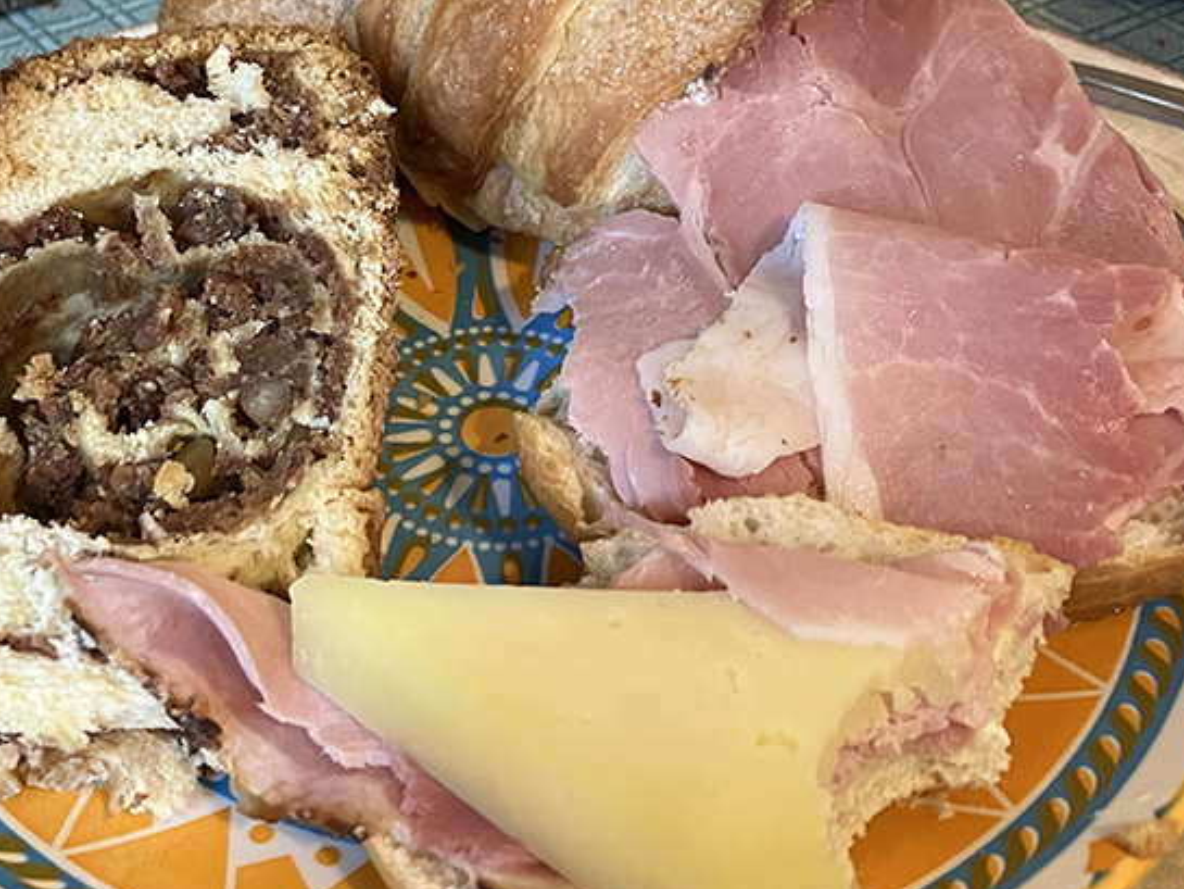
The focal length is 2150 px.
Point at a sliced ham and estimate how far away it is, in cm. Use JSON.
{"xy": [298, 727], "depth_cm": 30.2}
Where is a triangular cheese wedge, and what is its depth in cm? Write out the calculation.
Pixel: (622, 746)
Opposite edges: (292, 590), (844, 850)
Apparent span = √((844 − 292)² + (850 − 590)²) = 610 px
True span ≈ 8.1 cm
Depth = focal length × true span ÷ apparent span = 2150 × 8.1 ÷ 610 = 28.5 cm
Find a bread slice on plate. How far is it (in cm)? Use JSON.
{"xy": [140, 298], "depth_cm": 35.7}
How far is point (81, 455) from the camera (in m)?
0.34
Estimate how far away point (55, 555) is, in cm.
31.2
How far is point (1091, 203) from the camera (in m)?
0.35
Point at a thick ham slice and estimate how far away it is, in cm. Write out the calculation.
Pixel: (915, 131)
Opposite edges: (655, 114), (1159, 183)
Apparent span = √((1159 − 655)² + (183 − 114)²) = 509 px
True span ≈ 8.4 cm
Depth = focal length × true span ÷ apparent span = 2150 × 8.4 ÷ 509 = 35.5 cm
